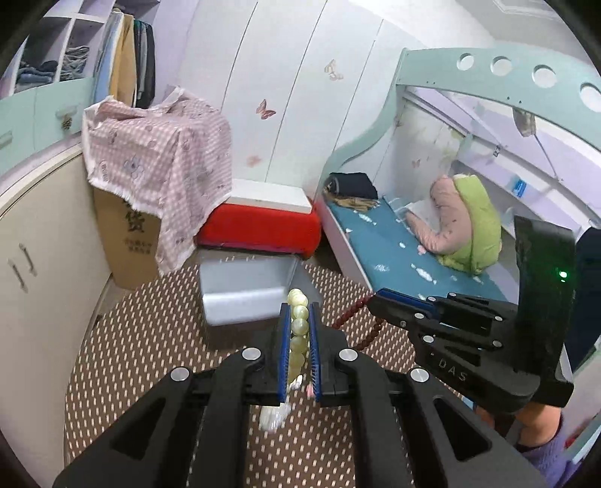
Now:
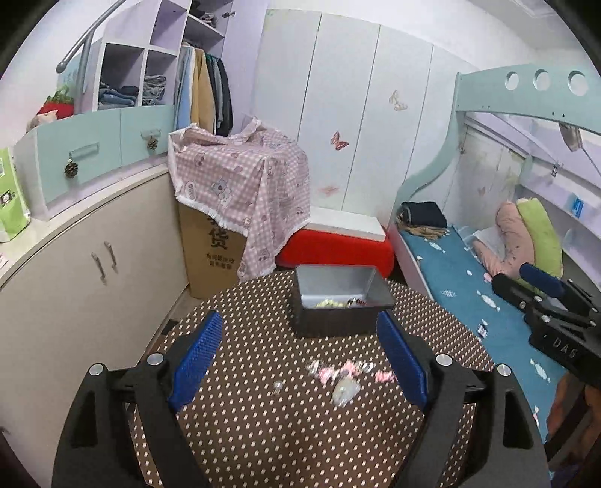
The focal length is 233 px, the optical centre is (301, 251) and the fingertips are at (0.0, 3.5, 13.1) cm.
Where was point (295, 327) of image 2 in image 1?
[202, 331]
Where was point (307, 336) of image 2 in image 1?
[215, 344]
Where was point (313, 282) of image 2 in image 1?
[224, 278]
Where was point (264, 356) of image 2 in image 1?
[172, 369]
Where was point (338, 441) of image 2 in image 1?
[276, 470]
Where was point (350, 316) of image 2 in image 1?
[262, 325]
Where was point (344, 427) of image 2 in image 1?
[280, 454]
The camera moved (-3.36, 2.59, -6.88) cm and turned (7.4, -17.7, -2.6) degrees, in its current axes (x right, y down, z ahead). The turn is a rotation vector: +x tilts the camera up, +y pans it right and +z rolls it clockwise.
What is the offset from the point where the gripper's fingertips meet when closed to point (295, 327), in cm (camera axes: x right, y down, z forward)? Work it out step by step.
Same point in image 1: (202, 331)
Lens distortion: too large to triangulate
Depth: about 33.5 cm
Right of the camera: about -0.8 cm
Down from the camera: about 11.2 cm
From the fingertips = (right, down, depth) - fingertips = (-0.8, 11.2, 33.5) - (0.0, 3.5, 13.1) = (-0.8, 7.7, 20.4) cm
Is that point where the fingertips would close? no
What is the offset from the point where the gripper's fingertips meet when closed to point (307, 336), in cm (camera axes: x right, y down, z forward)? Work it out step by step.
Same point in image 1: (215, 344)
Lens distortion: too large to triangulate
Depth: about 32.8 cm
Right of the camera: about 1.0 cm
Down from the camera: about 12.4 cm
From the fingertips = (right, down, depth) - fingertips = (1.0, 12.4, 32.8) - (0.0, 3.5, 13.1) = (1.0, 8.9, 19.7) cm
Is that point where the fingertips would close? no
